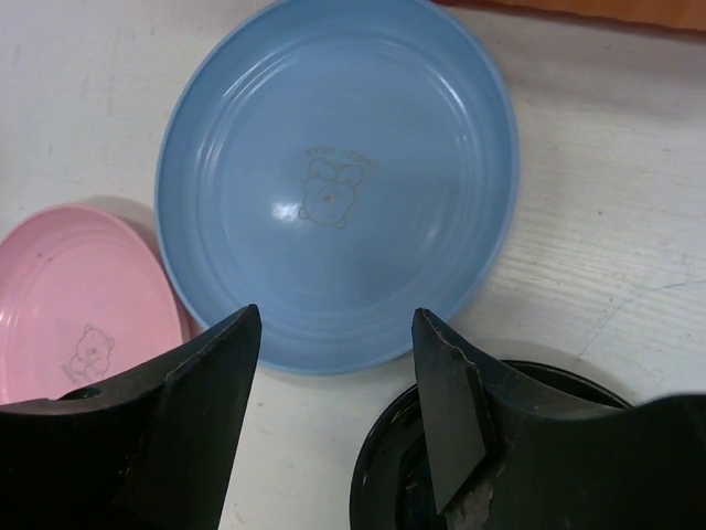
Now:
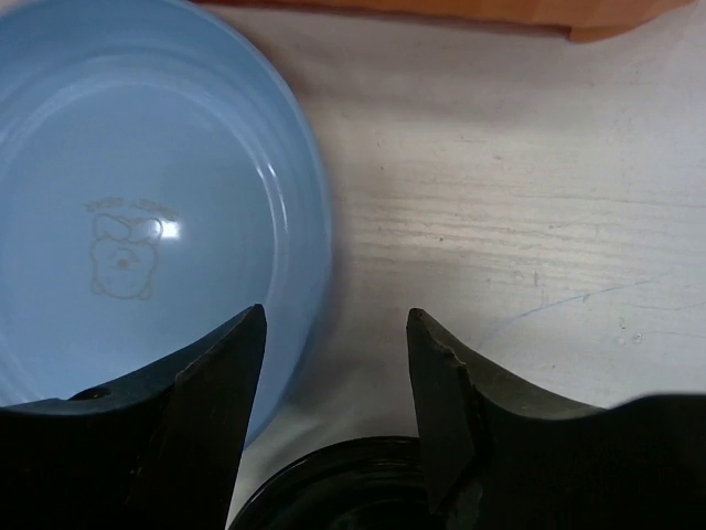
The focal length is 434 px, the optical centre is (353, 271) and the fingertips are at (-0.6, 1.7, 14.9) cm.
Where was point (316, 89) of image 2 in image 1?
[509, 78]
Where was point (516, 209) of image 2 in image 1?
[676, 195]
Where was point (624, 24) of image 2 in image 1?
out of view
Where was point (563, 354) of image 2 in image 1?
[700, 326]
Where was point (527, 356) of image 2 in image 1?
[665, 323]
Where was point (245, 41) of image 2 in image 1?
[462, 34]
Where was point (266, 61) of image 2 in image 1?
[480, 48]
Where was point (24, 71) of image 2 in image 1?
[282, 41]
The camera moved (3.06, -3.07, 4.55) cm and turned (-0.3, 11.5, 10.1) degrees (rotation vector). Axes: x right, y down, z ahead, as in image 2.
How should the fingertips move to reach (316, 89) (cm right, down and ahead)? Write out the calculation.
In image 1: (509, 78)
Lens distortion: small
Corrected for the turn = (509, 78) rotated by (0.3, -11.5, -10.1) degrees = (382, 67)
Shift in x = 382 - 316 = 66 px
Pixels from centre = 382 - 353 = 29 px
Depth = (focal length * move right - pixels from centre * move ahead) / shift = (434 * 3.06 - 29 * 4.55) / 66 = (1328.04 - 131.95) / 66 = 1196.09 / 66 = 18.1 cm
Right of the camera = (x - centre x) * depth / focal length = (316 - 353) * 18.1 / 434 = -1.5 cm
Down from the camera = (y - centre y) * depth / focal length = (89 - 271) * 18.1 / 434 = -7.6 cm
From the fingertips = (right, down, depth) - fingertips = (-1.5, -7.6, 18.1) - (-0.6, 1.7, 14.9) = (-0.9, -9.3, 3.2) cm
Between the fingers? no
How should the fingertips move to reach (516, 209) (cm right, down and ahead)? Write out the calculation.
In image 1: (676, 195)
Lens distortion: small
Corrected for the turn = (676, 195) rotated by (0.3, -11.5, -10.1) degrees = (542, 159)
Shift in y = 159 - 209 = -50 px
Pixels from centre = 159 - 271 = -112 px
Depth = (focal length * move down - pixels from centre * move ahead) / shift = (434 * (-3.07) - (-112) * 4.55) / (-50) = (-1332.38 - (-509.6)) / (-50) = -822.78 / (-50) = 16.5 cm
Right of the camera = (x - centre x) * depth / focal length = (516 - 353) * 16.5 / 434 = 6.2 cm
Down from the camera = (y - centre y) * depth / focal length = (209 - 271) * 16.5 / 434 = -2.4 cm
From the fingertips = (right, down, depth) - fingertips = (6.2, -2.4, 16.5) - (-0.6, 1.7, 14.9) = (6.8, -4.1, 1.6) cm
Between the fingers? no
